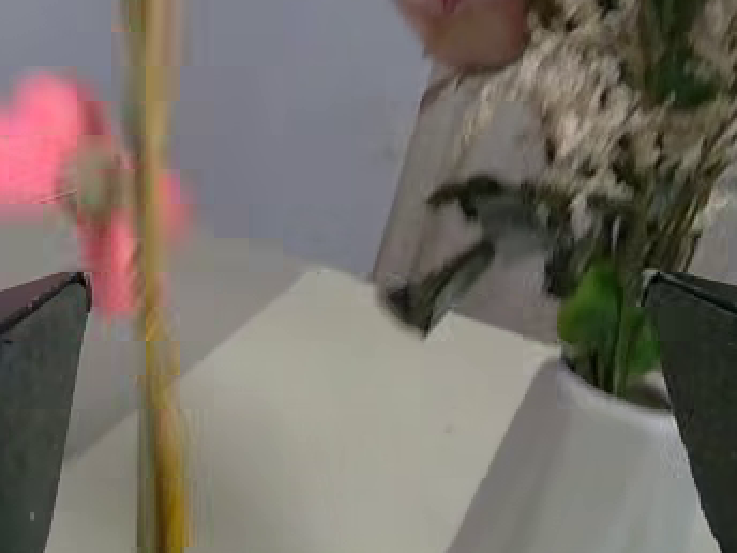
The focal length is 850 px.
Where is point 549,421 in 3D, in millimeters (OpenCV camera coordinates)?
(46, 37, 225)

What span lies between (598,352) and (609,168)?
0.178ft

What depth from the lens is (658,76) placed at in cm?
18.7

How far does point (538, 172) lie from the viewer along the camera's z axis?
20.1 cm

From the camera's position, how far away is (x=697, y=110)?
7.55 inches

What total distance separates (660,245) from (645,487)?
6.1cm

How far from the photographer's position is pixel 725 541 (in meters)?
0.092

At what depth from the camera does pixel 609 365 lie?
0.227 m

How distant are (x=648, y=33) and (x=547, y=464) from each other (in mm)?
108

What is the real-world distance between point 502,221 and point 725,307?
10.8 cm

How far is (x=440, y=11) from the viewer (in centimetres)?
19.9

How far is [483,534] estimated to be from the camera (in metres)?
0.234

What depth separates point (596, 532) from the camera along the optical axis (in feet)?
0.726

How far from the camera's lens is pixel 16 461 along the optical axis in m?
0.077

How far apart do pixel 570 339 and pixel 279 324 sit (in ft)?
1.356

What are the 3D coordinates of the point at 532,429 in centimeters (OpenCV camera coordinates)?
(4.2, 4.0, 22.9)

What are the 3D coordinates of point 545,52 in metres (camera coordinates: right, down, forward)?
(0.035, -0.045, 0.174)
